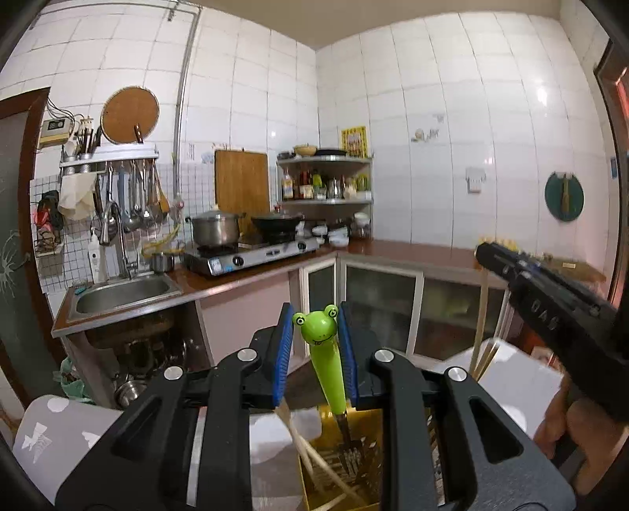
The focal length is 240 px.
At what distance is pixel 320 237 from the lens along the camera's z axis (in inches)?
73.36

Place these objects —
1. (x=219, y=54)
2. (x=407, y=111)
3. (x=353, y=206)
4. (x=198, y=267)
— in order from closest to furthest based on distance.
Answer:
(x=198, y=267) → (x=219, y=54) → (x=407, y=111) → (x=353, y=206)

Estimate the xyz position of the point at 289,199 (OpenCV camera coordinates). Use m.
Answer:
(-0.186, -0.391, 1.813)

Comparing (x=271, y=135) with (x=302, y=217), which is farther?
(x=271, y=135)

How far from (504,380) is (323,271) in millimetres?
1171

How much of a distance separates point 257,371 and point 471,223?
1.74 meters

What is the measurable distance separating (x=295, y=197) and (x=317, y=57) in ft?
5.30

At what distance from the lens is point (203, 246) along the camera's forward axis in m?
1.10

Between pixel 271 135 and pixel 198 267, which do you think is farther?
pixel 271 135

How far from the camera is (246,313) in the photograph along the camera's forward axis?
3.570 ft

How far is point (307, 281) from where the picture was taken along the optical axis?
132.9 centimetres

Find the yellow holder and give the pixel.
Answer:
[315, 472]

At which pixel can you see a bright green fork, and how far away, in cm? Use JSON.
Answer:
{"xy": [326, 366], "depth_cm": 12.1}

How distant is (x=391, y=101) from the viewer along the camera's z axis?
159.9 centimetres

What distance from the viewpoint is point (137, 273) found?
101.9 centimetres

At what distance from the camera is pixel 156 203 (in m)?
1.09

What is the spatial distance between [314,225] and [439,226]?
101.4 centimetres

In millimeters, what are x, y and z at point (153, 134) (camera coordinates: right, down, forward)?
(-919, -667, 1051)

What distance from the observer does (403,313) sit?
4.244 ft
